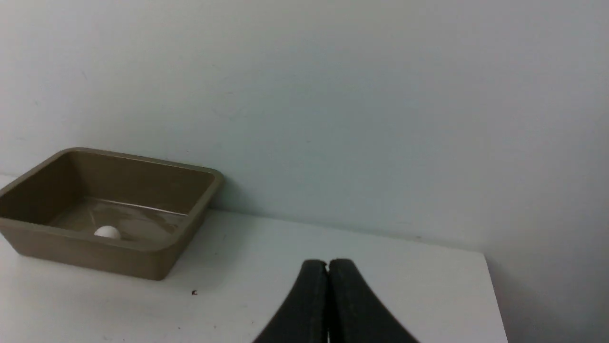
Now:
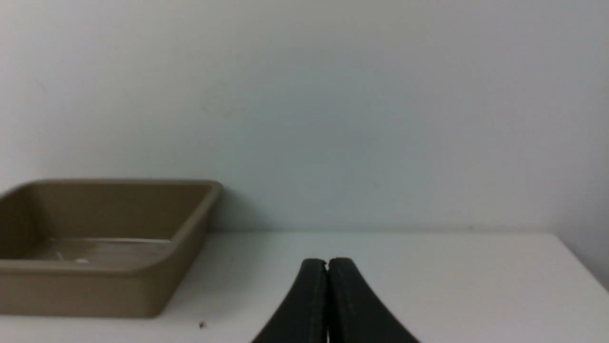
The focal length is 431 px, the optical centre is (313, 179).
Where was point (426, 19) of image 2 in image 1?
[404, 76]
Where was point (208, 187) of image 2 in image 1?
[213, 177]
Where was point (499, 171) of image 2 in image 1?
[448, 200]
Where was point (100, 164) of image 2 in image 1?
[128, 144]
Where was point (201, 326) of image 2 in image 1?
[193, 293]
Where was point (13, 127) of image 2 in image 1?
[61, 105]
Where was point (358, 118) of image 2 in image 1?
[340, 142]
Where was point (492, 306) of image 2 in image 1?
[410, 309]
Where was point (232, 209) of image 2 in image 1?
[231, 194]
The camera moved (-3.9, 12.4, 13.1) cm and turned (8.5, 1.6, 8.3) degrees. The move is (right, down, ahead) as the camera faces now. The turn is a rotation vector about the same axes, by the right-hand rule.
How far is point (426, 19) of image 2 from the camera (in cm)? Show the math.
In image 1: (404, 76)
Lens distortion: small
Corrected for the turn = (404, 76) rotated by (-8.5, -1.6, -8.3) degrees = (379, 131)
Parallax in y = 131 - 19 = 112 px
Pixels from centre = 131 - 179 = -48 px
Depth = (focal length * move down - pixels from centre * move ahead) / parallax = (431 * 12.4 - (-48) * 13.1) / 112 = (5344.4 - (-628.8)) / 112 = 5973.2 / 112 = 53.3 cm
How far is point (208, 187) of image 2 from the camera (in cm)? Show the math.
In image 1: (213, 177)
Lens distortion: small
Corrected for the turn = (213, 177) rotated by (-8.5, -1.6, -8.3) degrees = (204, 257)
Parallax in y = 257 - 187 = 70 px
Pixels from centre = 257 - 179 = 78 px
Depth = (focal length * move down - pixels from centre * move ahead) / parallax = (431 * 12.4 - 78 * 13.1) / 70 = (5344.4 - 1021.8) / 70 = 4322.6 / 70 = 61.8 cm
